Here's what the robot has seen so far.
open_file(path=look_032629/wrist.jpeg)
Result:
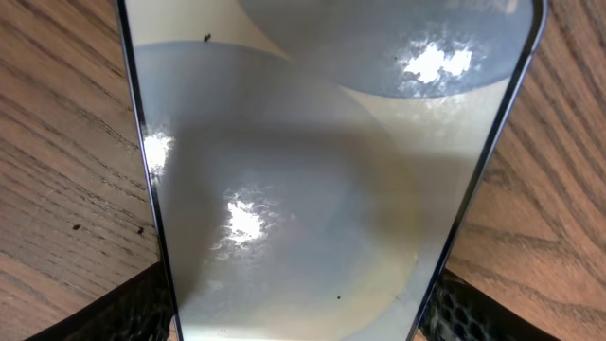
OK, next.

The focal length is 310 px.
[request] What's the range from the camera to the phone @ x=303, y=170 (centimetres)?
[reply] 6.6
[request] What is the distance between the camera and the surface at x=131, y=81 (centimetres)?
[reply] 6.6
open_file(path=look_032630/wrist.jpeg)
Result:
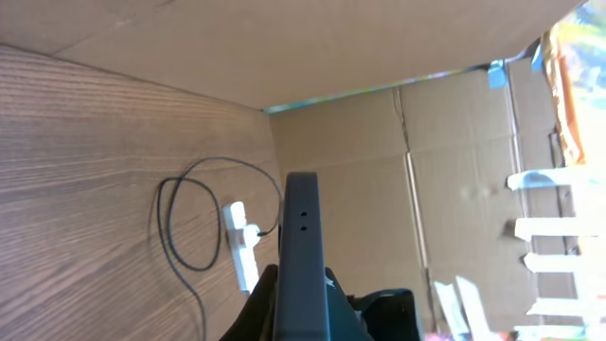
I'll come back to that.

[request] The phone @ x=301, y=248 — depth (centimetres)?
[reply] 8.4
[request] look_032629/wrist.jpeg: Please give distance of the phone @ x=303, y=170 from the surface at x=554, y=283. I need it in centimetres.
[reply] 9.2
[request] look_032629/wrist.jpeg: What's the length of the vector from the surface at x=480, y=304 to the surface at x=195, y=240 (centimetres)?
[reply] 6.8
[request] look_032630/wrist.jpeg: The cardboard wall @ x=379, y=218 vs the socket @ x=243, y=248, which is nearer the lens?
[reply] socket
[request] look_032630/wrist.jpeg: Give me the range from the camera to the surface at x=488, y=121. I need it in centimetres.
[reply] 90.9
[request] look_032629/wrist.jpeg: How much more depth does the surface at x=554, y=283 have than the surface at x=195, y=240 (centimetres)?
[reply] 2.0
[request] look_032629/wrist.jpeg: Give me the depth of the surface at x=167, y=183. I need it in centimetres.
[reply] 7.1
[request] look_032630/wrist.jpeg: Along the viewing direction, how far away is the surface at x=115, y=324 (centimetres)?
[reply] 40.7
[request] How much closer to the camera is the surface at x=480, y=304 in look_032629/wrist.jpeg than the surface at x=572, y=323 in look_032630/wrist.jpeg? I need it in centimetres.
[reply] 82.6
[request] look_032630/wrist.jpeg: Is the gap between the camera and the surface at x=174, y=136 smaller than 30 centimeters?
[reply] no
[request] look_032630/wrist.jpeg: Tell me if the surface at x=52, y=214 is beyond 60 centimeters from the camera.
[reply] no
